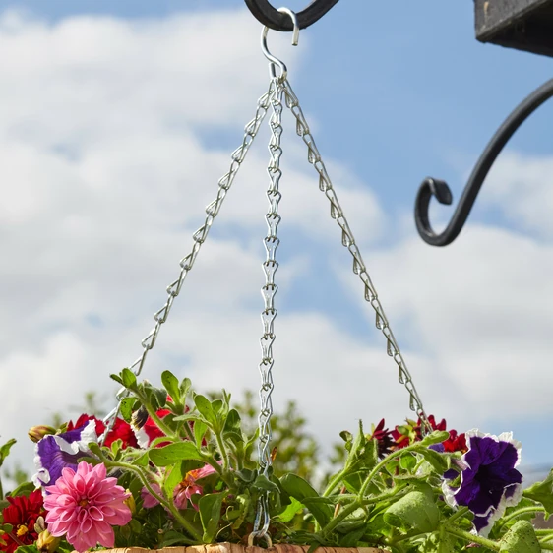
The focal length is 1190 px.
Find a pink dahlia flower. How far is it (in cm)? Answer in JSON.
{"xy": [86, 507], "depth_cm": 82.6}
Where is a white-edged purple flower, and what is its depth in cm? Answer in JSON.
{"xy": [487, 478], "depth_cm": 85.1}
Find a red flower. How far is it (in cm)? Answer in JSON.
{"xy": [416, 435], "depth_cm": 108.5}
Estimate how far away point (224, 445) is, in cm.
83.7
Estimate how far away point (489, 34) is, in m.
1.393
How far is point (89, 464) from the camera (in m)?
0.838
